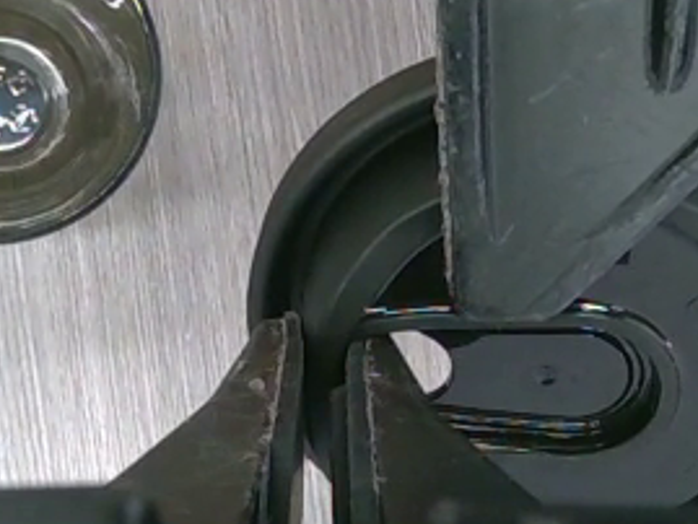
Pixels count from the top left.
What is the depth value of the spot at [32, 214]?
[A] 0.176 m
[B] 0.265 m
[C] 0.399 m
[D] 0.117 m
[B] 0.265 m
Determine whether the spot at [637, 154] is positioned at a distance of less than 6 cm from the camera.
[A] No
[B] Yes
[A] No
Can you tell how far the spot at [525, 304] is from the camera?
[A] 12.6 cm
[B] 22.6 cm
[A] 12.6 cm
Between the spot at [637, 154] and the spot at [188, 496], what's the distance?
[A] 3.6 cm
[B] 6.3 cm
[B] 6.3 cm
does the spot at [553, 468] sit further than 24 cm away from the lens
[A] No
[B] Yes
[A] No
